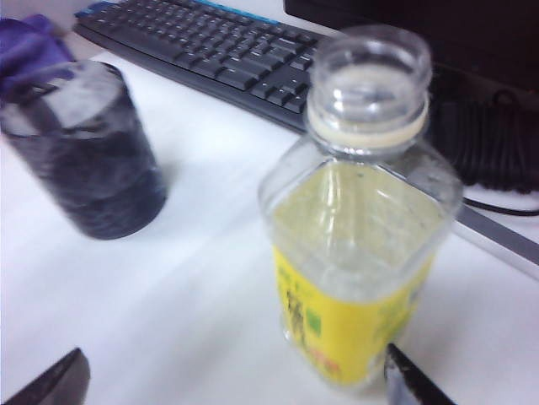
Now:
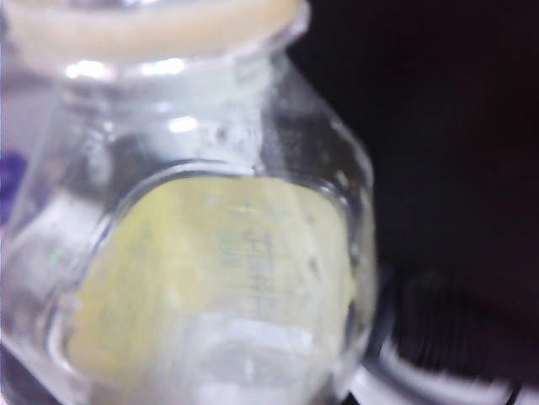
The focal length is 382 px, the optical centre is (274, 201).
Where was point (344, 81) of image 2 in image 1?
out of view
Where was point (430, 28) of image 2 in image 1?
out of view
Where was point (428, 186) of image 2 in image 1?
out of view
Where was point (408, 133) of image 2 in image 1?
out of view
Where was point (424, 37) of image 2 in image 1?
out of view
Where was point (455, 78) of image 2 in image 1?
out of view
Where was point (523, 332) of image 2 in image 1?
out of view
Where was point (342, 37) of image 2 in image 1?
out of view
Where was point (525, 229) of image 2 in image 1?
out of view
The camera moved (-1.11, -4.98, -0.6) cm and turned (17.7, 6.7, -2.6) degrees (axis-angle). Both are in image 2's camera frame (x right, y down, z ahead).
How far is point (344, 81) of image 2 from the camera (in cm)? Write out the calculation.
Match in image 1: out of view, so can't triangulate
Depth by eye ≈ 25.1 cm
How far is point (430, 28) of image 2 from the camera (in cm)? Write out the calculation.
Match in image 1: out of view, so can't triangulate
Depth by eye ≈ 20.5 cm
